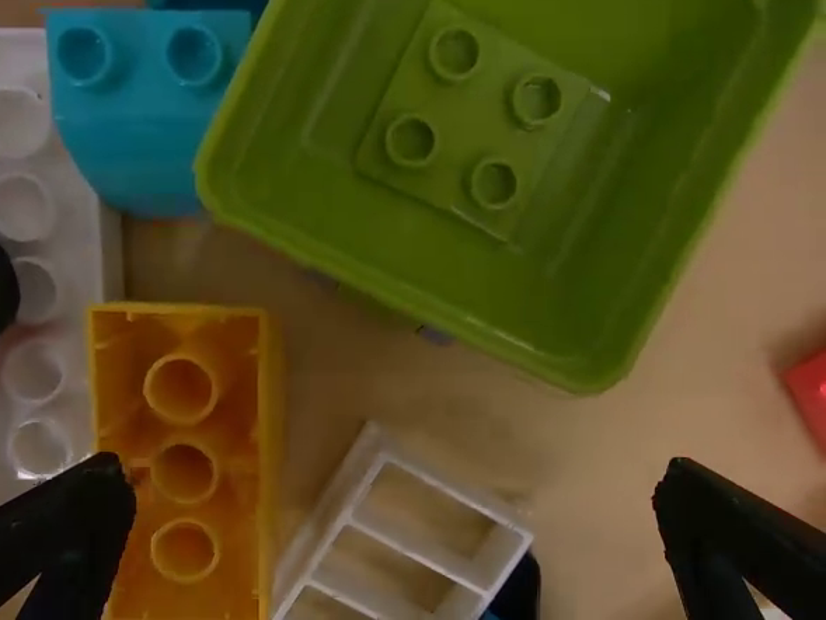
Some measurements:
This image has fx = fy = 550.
(1) Which way should you move, and how far in each direction, so you point directly at the block at (x=142, y=76)? Reply in plain English.
Solution: Translate 3.9 centimeters to the left and 6.5 centimeters up.
(2) Along the approach direction, how far is the block at (x=142, y=76) past the fingertips? Reply in plain English.
Solution: 2.1 centimeters forward.
